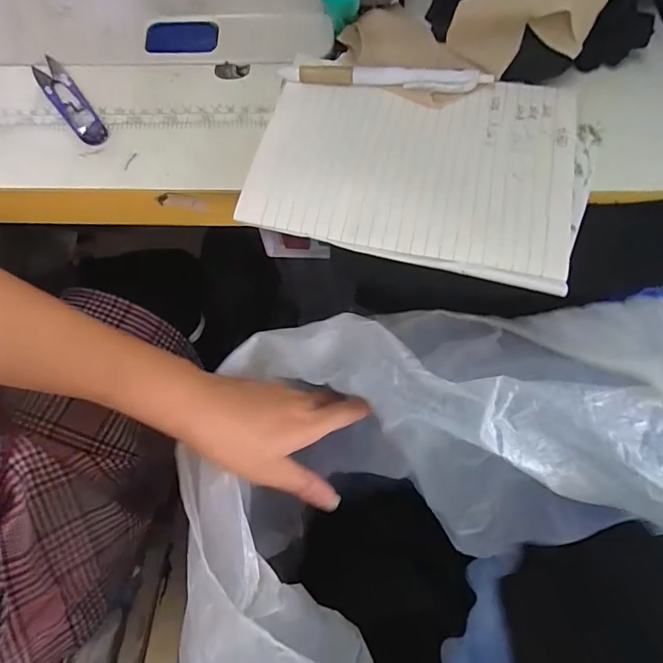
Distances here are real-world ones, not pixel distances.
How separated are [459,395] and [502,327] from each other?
0.09 metres

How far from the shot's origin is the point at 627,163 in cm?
27.6

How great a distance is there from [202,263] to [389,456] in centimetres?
28.8

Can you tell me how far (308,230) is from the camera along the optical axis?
0.27 metres

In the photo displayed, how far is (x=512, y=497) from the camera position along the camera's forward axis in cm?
43.0

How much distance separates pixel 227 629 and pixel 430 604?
15.18 inches

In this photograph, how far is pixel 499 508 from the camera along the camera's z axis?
44.0 centimetres

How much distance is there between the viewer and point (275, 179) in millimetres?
289

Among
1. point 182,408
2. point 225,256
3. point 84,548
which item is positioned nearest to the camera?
point 182,408

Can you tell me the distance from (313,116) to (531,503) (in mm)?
381

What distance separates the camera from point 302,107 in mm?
311

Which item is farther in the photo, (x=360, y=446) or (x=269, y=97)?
(x=360, y=446)

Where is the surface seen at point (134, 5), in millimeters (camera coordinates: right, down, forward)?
(-145, -240, 339)

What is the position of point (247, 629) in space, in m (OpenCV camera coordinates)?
(-0.055, 0.195, 0.301)

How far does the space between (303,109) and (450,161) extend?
10.5 cm

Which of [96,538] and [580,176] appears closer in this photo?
[580,176]

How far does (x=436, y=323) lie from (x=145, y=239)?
1.015 feet

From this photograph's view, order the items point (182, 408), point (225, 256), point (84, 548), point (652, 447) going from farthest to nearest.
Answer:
1. point (225, 256)
2. point (84, 548)
3. point (652, 447)
4. point (182, 408)

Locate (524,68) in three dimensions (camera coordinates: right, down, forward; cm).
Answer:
(12.9, -17.6, 30.7)

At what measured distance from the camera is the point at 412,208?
0.932ft

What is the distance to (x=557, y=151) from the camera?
0.29 meters

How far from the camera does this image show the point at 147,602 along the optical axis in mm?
614

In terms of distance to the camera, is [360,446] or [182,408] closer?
[182,408]
